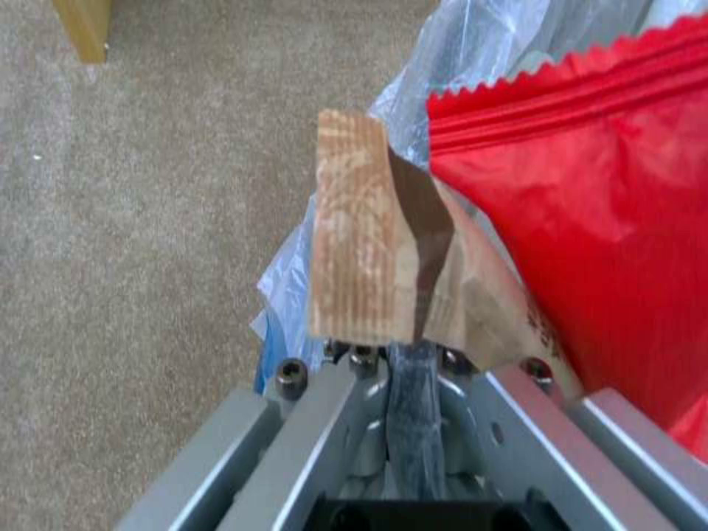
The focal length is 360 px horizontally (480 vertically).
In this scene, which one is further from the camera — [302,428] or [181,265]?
[181,265]

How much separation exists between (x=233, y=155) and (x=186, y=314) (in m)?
0.153

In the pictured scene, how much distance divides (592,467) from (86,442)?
39.3 cm

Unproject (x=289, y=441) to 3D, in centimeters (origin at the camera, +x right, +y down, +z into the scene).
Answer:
(-1.3, 2.6, 7.4)

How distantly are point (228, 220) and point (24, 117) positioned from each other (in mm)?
251

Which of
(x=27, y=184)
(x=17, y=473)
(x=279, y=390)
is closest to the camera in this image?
(x=279, y=390)

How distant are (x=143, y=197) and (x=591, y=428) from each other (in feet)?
1.441

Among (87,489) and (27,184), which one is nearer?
(87,489)

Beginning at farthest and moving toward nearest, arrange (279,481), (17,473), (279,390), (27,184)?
(27,184)
(17,473)
(279,390)
(279,481)

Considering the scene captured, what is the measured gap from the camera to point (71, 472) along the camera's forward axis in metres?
0.314

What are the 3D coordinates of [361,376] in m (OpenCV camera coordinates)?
(0.002, 0.022, 0.097)

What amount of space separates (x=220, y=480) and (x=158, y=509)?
11 millimetres

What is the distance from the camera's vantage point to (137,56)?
0.457 meters

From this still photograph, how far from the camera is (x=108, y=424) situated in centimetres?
32.9

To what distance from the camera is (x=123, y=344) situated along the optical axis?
1.151 feet

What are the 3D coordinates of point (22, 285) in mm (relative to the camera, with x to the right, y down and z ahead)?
(-327, 13, 353)

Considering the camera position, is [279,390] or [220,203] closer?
[279,390]

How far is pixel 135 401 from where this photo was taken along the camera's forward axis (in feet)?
1.108

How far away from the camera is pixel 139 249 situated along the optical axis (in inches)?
15.04

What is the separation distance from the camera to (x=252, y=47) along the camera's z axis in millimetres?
489

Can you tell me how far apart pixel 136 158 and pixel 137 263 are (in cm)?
10.2

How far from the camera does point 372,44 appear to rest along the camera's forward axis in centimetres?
52.3

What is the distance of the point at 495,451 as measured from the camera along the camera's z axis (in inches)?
3.48
